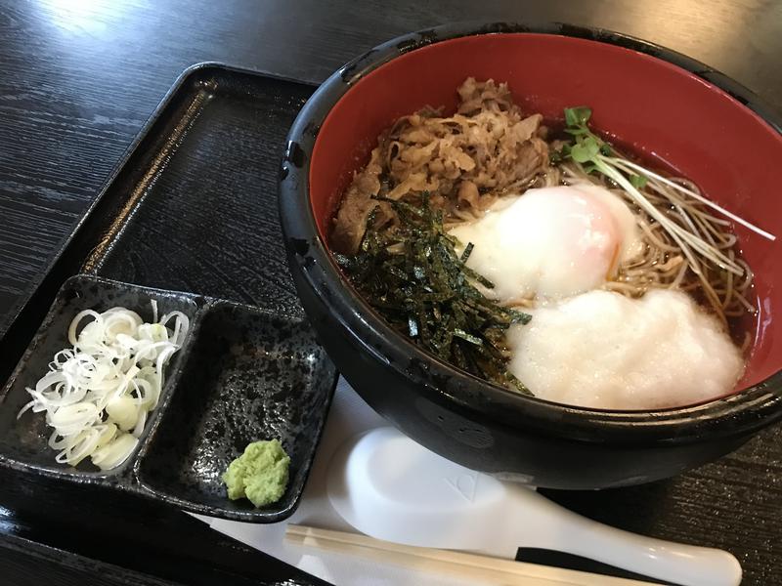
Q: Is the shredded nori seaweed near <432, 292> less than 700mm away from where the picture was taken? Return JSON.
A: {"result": true}
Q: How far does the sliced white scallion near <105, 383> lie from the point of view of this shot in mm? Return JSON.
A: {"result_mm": 346}
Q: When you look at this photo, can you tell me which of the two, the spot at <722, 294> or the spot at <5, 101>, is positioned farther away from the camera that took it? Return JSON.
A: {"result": "spot at <5, 101>"}
